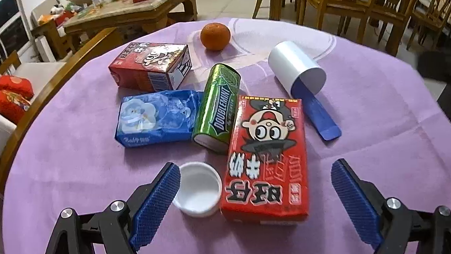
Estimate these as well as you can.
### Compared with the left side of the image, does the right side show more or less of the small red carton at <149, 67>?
Less.

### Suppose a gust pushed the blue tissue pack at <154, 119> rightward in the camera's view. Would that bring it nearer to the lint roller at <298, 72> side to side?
Yes.

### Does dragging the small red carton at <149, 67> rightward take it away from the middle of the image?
No.

